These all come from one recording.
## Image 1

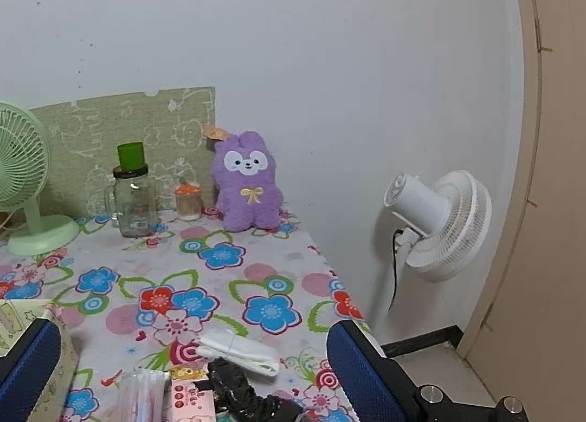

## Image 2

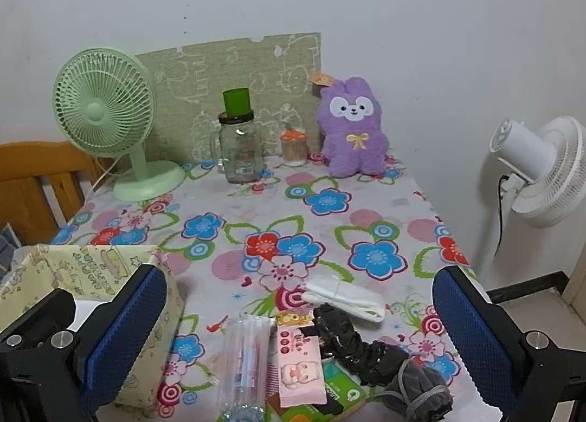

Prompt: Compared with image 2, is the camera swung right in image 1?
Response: yes

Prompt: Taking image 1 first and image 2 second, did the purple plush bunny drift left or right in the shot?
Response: right

